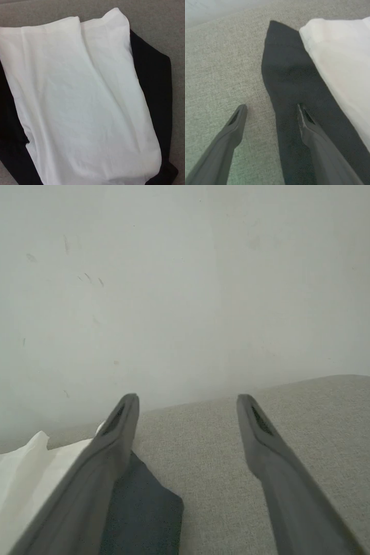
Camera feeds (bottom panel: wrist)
closer to camera (the plain pale wall located at (191, 287) vs the spot at (139, 497)): The spot at (139, 497).
Euclidean distance the plain pale wall located at (191, 287) to the spot at (220, 324): 9 cm.
direct distance the spot at (15, 413)–the spot at (217, 226): 56 cm.
closest to lens, the spot at (220, 324) or the spot at (7, 491): The spot at (7, 491).
greater camera distance (the spot at (190, 344), the spot at (217, 226)): The spot at (190, 344).
